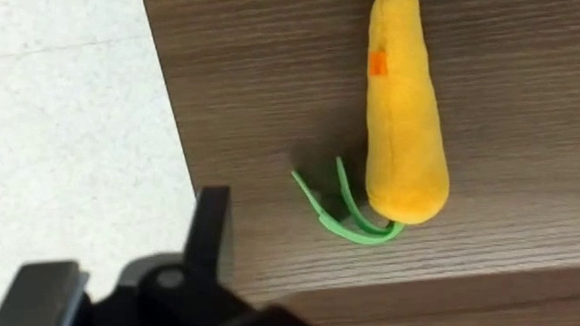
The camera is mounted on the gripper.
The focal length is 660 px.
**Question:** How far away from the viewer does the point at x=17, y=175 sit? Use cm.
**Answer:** approximately 122.8 cm

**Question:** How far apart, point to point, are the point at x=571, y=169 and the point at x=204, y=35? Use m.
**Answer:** approximately 0.192 m

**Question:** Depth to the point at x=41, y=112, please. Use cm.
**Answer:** approximately 115.7 cm

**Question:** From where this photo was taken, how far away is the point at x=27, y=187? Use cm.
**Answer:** approximately 123.9 cm

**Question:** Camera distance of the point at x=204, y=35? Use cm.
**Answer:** approximately 31.1 cm

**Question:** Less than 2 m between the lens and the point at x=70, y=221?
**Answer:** yes

